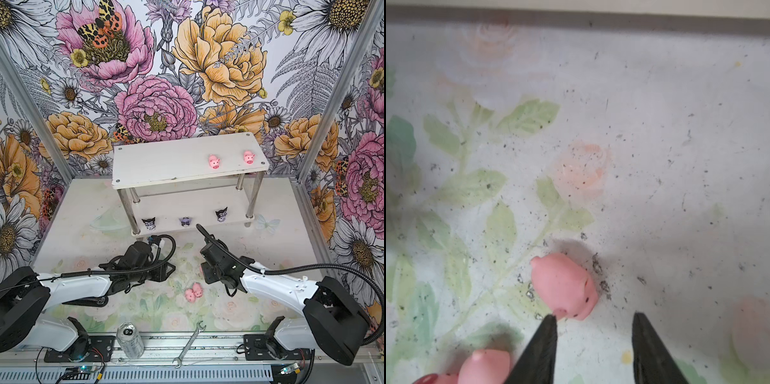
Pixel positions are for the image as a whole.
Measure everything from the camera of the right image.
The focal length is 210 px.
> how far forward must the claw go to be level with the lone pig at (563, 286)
Around 4 cm forward.
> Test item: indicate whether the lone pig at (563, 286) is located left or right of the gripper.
The lone pig at (563, 286)? left.
